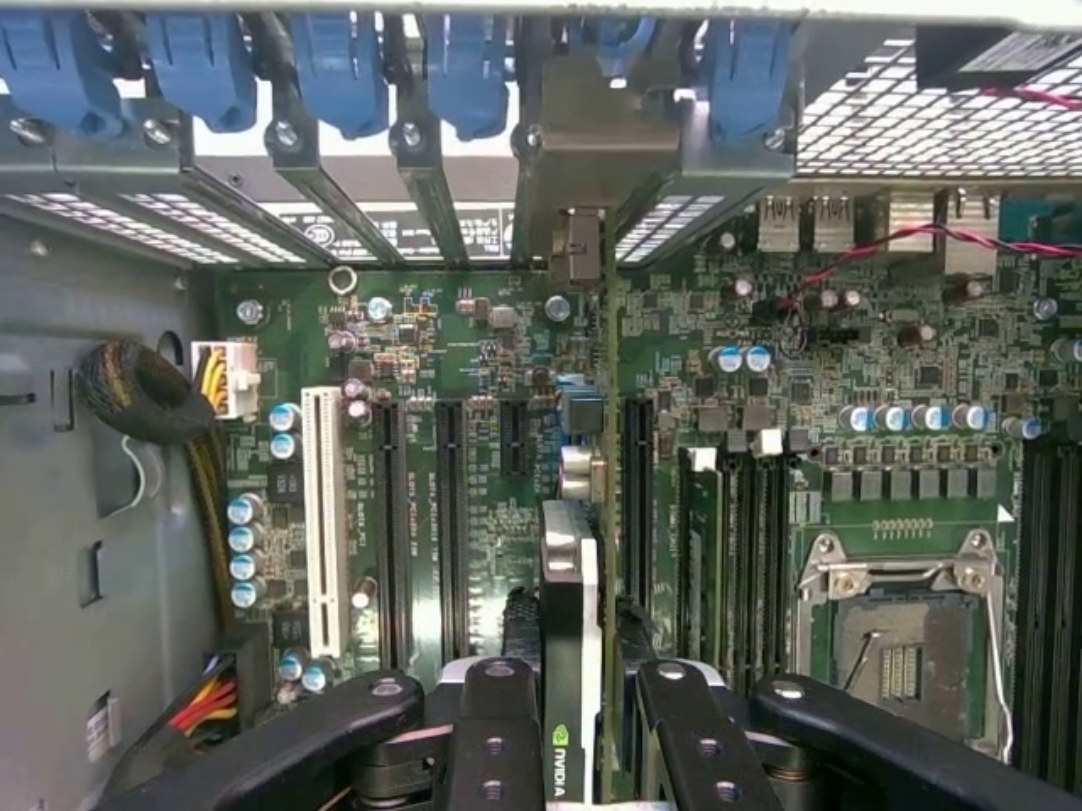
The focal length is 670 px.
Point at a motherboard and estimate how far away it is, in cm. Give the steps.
Position in the image: (817, 465)
Opposite edges: (229, 436), (1023, 497)
Span in the image = √((1023 − 229)² + (497 − 436)²) = 796 px
Physical span ≈ 27.5 cm
Depth = focal length × physical span / span in the image = 670 × 27.5 / 796 = 23.1 cm
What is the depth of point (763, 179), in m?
0.117
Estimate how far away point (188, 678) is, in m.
0.202
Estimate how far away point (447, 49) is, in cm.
9.4
